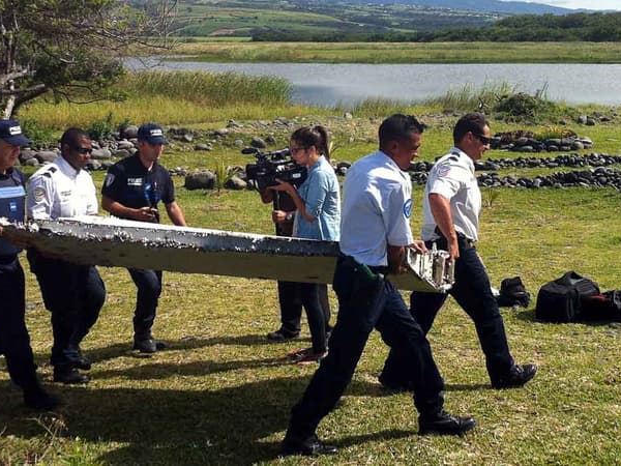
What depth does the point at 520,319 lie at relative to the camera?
26.0 ft

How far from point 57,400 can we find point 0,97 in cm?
1492

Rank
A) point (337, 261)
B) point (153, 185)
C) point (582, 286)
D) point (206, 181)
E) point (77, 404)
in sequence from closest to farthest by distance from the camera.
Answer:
point (337, 261) → point (77, 404) → point (153, 185) → point (582, 286) → point (206, 181)

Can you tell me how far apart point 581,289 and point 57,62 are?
1413cm

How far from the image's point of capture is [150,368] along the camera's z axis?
6562mm

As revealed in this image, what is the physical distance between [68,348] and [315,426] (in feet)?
7.52

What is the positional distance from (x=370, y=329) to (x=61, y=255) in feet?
6.94

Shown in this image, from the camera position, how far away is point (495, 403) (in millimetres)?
5631

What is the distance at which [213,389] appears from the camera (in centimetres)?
601

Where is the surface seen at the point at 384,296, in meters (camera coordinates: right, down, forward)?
(0.43, 0.37, 4.67)

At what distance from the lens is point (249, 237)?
188 inches

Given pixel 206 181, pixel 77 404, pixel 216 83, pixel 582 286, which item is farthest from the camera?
pixel 216 83

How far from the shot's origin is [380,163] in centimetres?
456

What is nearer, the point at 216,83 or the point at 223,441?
the point at 223,441

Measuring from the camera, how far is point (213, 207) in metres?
15.0

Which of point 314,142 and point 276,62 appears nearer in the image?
point 314,142

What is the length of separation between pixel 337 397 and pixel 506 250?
24.7 ft

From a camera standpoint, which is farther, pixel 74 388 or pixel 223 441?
pixel 74 388

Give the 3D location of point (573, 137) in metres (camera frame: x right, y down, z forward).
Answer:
(7.74, -2.82, 23.79)

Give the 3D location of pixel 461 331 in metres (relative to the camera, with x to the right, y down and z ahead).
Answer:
(1.41, 0.92, 7.53)

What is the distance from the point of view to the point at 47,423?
17.2 ft

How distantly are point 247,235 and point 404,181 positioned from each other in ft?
3.27

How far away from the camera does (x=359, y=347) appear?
181 inches
